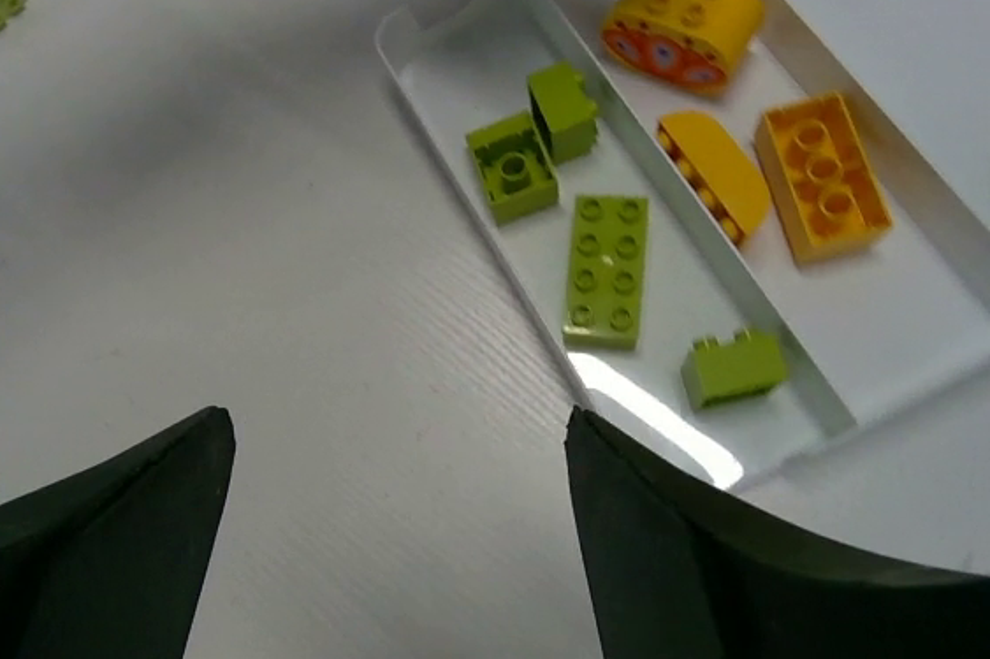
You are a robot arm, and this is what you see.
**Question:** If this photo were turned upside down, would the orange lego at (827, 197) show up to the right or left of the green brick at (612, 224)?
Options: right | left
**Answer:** left

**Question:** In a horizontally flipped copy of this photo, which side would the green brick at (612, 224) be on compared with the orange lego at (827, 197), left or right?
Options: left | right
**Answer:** right

